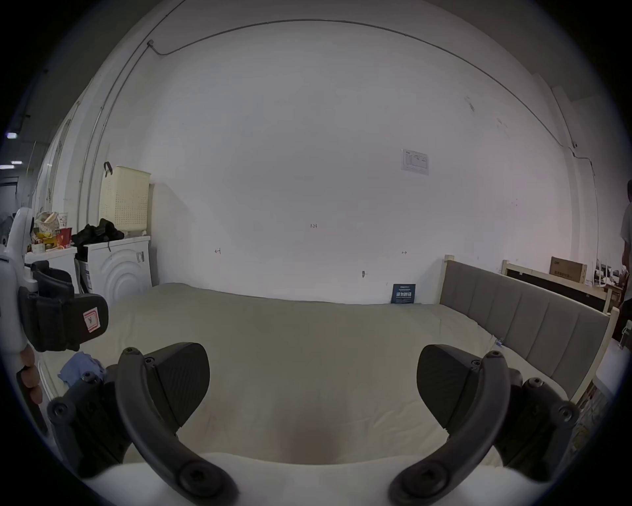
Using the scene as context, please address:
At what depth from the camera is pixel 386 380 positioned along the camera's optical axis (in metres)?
0.471

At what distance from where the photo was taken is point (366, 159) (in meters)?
1.092

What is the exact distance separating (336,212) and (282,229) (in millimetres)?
354

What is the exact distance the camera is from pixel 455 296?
95.2 centimetres

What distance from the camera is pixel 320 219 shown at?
1144 millimetres

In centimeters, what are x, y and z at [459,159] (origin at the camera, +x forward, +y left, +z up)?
(107.1, -112.4, 73.7)

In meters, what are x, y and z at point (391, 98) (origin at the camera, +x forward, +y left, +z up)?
(1.011, -0.566, 1.160)

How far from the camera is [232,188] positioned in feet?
3.668

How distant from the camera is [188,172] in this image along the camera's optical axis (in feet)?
3.597

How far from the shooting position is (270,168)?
3.620 ft

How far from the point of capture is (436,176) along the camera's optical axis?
43.22 inches

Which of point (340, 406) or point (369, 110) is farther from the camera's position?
point (369, 110)

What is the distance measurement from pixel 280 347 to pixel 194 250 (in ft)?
3.248

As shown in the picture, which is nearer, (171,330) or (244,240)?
(171,330)

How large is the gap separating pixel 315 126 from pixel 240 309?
4.009 feet

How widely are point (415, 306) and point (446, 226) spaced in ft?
2.022

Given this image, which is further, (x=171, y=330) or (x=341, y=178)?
(x=341, y=178)

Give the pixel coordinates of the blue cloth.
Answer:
(81, 372)
